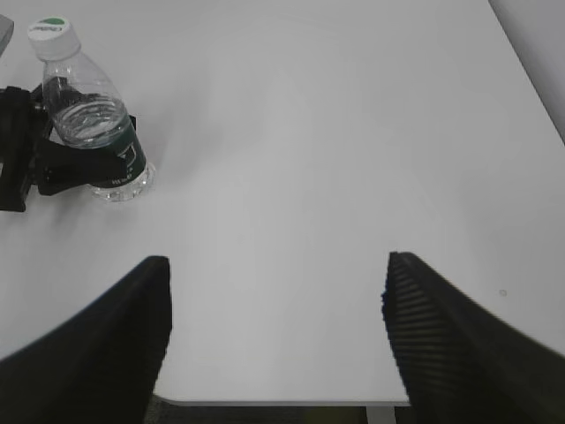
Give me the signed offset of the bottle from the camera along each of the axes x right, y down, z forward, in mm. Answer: (-162, -73, 355)
